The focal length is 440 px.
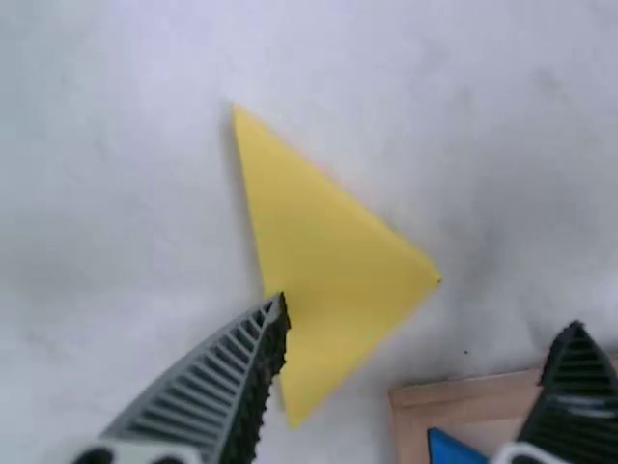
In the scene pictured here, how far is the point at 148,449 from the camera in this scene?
0.253ft

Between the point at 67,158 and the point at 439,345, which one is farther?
the point at 439,345

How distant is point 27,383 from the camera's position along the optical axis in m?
0.15

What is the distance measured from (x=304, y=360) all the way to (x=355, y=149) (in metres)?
0.07

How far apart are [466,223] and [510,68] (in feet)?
0.13

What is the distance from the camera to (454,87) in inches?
4.16

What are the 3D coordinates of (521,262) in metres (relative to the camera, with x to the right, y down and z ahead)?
(0.063, 0.010, 0.125)

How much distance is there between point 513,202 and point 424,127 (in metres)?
0.03

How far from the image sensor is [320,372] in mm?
139

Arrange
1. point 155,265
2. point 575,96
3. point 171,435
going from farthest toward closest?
point 155,265 > point 575,96 > point 171,435

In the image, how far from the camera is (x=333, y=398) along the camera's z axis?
0.15 m

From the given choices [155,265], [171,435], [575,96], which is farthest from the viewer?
[155,265]

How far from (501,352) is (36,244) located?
14.2 centimetres

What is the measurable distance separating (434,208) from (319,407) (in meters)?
0.08

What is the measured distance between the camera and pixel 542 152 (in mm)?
112

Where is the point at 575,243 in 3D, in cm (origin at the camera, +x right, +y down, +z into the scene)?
(7.7, 0.5, 12.2)

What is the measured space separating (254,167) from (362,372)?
0.07 metres

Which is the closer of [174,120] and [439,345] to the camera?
[174,120]

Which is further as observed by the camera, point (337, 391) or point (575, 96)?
point (337, 391)

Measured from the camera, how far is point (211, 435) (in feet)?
0.27

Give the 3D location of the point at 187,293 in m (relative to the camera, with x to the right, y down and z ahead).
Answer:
(-0.033, 0.020, 0.132)

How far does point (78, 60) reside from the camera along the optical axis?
0.11m

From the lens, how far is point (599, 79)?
104 millimetres
